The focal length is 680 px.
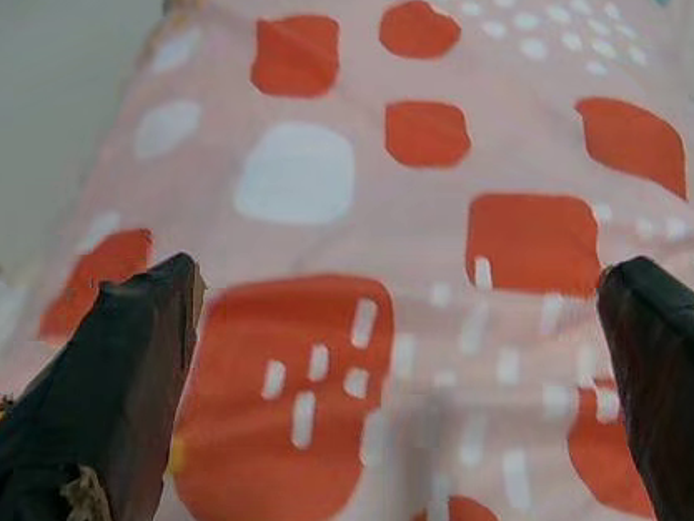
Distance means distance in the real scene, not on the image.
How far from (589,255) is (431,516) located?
10.8cm

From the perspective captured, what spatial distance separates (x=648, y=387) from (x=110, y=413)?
0.224 feet

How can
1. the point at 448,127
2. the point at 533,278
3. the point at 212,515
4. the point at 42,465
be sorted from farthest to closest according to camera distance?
the point at 448,127
the point at 533,278
the point at 212,515
the point at 42,465

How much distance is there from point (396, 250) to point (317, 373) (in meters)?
0.053

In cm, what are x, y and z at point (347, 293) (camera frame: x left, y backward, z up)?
(0.0, -22.6, -1.1)

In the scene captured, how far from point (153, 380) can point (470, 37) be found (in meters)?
0.273

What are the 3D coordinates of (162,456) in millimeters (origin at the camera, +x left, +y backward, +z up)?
(24, -88, -25)

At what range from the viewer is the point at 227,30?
1.088 ft

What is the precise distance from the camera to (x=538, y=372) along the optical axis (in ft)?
0.707

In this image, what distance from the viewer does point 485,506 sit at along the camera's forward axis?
0.195 metres

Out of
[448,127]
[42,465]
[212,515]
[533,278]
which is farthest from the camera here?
[448,127]

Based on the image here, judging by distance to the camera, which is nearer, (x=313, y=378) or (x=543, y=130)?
(x=313, y=378)

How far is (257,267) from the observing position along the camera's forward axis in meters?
0.233

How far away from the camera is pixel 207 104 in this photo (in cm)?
29.7

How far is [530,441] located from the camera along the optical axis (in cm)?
20.5

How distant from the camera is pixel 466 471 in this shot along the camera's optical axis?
199mm

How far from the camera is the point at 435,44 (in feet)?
1.018

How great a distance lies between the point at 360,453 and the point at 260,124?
14.3 centimetres

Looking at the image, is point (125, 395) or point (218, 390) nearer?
point (125, 395)

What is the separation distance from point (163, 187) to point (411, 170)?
0.100 m

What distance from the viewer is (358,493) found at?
0.638 feet

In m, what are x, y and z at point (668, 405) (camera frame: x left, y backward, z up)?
(-0.040, -0.086, -0.018)

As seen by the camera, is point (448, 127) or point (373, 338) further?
point (448, 127)
